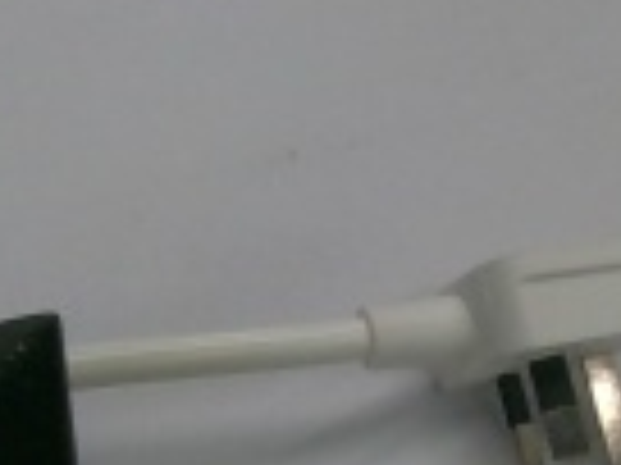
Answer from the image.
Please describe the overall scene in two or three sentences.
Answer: A white cable runs across the lower part of the view, from a dark object at the left edge to a white, plug-like housing at the right. Beneath the housing is a partly visible item with dark, grey and shiny metallic-looking patches. The background is a plain, pale grey surface, and the picture is rather blurry.
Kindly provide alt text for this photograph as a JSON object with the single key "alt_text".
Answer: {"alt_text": "Blurry close-up of a white cable leading to a white plug-like housing, against a plain grey surface, with a dark object at the left edge."}
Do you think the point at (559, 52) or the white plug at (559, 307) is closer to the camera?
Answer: white plug at (559, 307)
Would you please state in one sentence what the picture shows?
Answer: The picture shows a close view of a white cable joined to a white, connector-like housing in front of a plain grey surface, with a dark object at the lower left.
